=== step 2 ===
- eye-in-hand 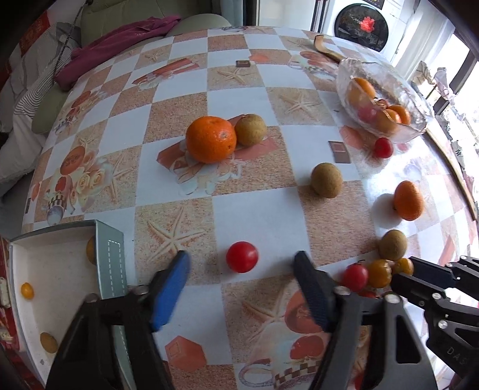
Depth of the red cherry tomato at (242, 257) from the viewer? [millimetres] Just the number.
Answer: 107
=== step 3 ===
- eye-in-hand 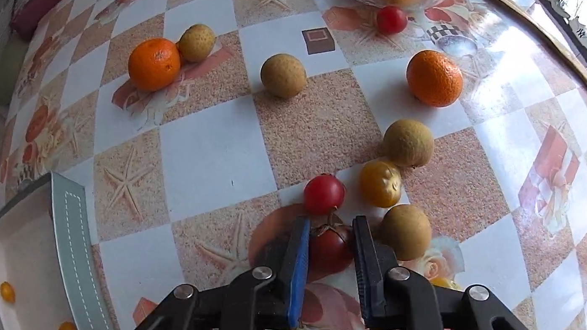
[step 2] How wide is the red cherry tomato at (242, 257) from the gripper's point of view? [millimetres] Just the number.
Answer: 19
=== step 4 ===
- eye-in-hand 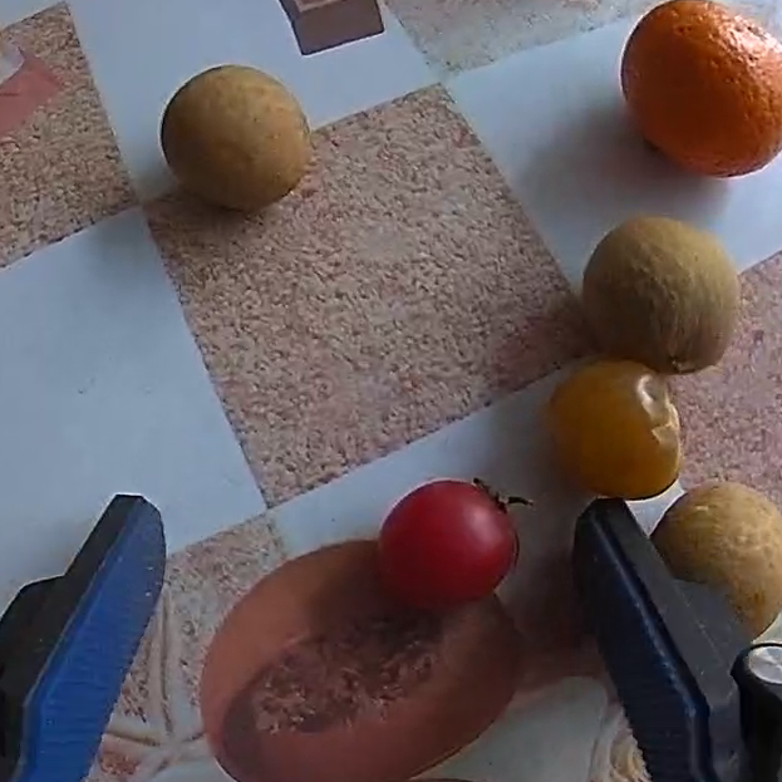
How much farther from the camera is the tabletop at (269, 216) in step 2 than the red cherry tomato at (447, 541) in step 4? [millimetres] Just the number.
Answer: 23
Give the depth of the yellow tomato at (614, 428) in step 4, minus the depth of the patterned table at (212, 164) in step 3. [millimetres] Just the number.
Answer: -24
